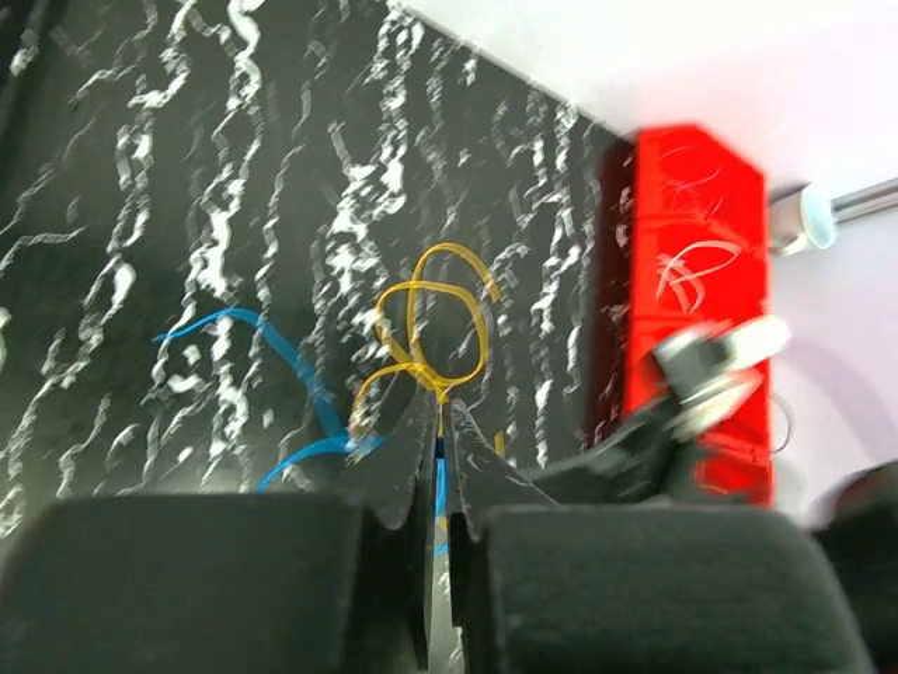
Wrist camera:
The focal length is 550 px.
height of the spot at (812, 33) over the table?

215 millimeters

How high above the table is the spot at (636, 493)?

233 millimeters

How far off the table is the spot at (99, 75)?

0 millimeters

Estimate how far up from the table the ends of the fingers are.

285 millimeters

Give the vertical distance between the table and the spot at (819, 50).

209 millimeters

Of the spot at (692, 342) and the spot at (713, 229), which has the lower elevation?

The spot at (713, 229)

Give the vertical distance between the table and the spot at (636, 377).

36 millimeters

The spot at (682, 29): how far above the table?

146 millimeters

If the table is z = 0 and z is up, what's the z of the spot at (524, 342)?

0 millimeters

